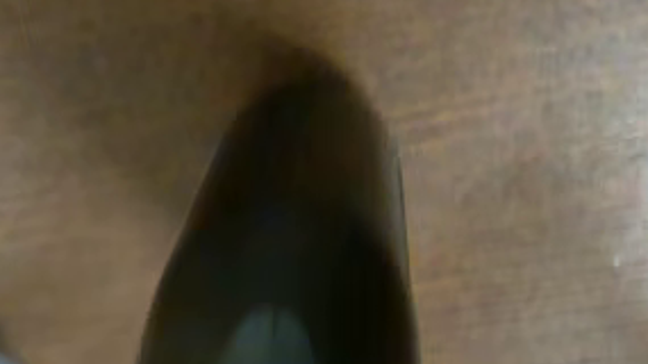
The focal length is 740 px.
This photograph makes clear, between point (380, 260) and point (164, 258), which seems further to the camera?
point (164, 258)

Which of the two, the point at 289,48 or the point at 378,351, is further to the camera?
the point at 289,48

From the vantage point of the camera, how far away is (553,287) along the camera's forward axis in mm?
153

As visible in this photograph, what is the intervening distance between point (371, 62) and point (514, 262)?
0.168 feet

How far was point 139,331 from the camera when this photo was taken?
16.1 cm

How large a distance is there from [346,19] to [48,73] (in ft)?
0.187

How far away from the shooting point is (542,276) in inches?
5.99

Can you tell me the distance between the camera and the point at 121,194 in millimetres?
147

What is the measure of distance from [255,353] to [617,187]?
3.79 inches

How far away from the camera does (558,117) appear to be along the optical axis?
137mm

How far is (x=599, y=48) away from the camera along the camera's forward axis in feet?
0.432

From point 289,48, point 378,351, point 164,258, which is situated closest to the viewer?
point 378,351

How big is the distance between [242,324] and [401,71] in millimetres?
73

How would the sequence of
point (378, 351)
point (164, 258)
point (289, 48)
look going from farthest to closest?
1. point (164, 258)
2. point (289, 48)
3. point (378, 351)

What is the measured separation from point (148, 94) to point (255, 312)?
74mm

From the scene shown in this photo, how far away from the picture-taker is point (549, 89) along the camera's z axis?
0.135m

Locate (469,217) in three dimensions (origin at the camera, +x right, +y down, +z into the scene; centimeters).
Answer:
(2.9, 0.7, 14.7)

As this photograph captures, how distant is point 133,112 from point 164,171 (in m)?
0.013

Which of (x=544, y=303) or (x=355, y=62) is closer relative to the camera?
(x=355, y=62)

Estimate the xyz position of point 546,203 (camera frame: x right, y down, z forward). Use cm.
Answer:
(4.3, 0.4, 14.5)

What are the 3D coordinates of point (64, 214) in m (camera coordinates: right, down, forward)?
(-0.053, 0.007, 0.150)

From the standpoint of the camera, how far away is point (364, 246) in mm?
87

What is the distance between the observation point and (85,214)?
150mm
